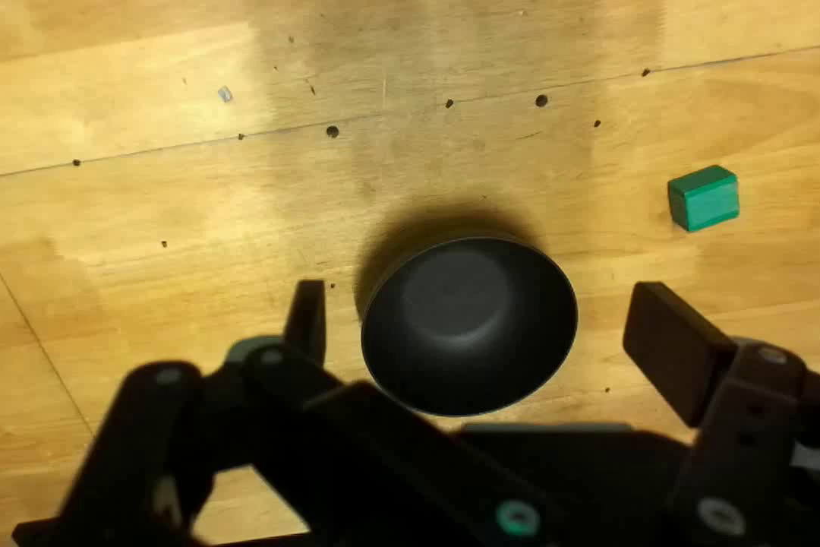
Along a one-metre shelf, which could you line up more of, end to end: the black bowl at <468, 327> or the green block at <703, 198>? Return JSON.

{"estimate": "the green block"}

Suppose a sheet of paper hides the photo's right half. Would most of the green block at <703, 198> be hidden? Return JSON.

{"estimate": "yes"}

